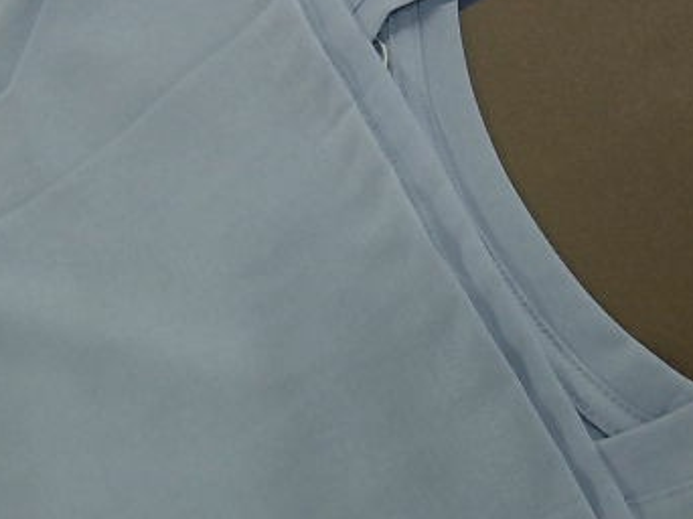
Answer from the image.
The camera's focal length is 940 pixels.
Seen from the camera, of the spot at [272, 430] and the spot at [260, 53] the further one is the spot at [260, 53].
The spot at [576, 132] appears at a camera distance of 11.5 in.
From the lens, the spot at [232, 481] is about 11.9 in away.
